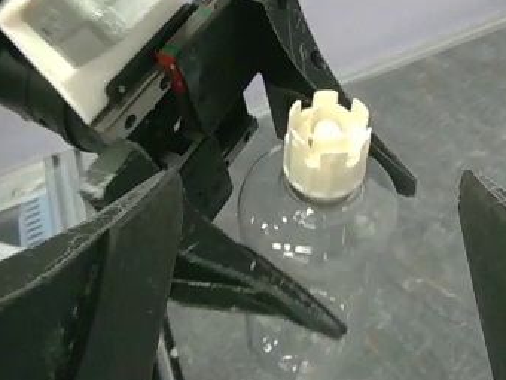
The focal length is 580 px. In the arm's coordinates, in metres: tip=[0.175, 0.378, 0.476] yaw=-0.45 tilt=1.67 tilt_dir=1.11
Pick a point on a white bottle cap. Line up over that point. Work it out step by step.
White bottle cap: at (328, 134)
Going straight down, the gripper lands: below the picture
Offset right in the picture: about 0.000 m
Offset up in the picture: about 0.050 m
Picture right, in the arm's axes = (cos(yaw), sin(yaw)) = (cos(-0.45), sin(-0.45)) = (0.900, -0.435)
Picture up, in the arm's axes = (-sin(yaw), cos(yaw)) = (0.435, 0.900)
Move = offset right * picture right + offset up * picture up = 0.000 * (0.900, -0.435) + 0.050 * (0.435, 0.900) = (0.022, 0.045) m
New position = tip + move = (0.175, 0.378) + (0.022, 0.045) = (0.197, 0.423) m
Length of the move = sqrt(0.022^2 + 0.045^2) = 0.050 m
Lined up already (within 0.02 m)? 0.050 >= 0.02, so no
